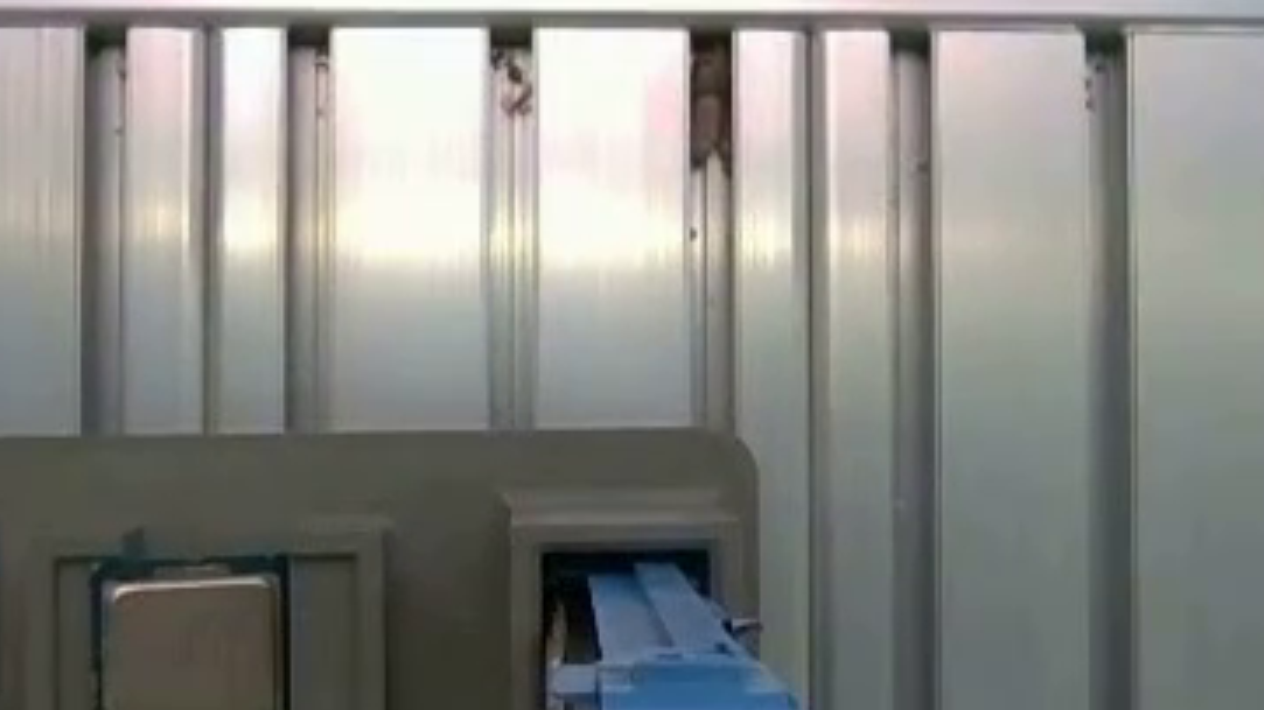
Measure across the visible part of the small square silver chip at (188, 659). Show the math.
Actual span ≈ 3.1 cm
Endpoints: (103, 659), (278, 659)
Apparent span = 278 - 103 = 175 px
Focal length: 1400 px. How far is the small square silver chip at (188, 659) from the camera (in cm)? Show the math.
Distance = focal length * actual span / apparent span = 1400 * 3.1 / 175 = 24.8 cm
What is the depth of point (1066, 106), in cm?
28.1
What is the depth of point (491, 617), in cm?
26.3
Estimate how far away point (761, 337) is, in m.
0.278
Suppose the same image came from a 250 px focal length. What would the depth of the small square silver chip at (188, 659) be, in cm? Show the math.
Distance = focal length * actual span / apparent span = 250 * 3.1 / 175 = 4.4 cm
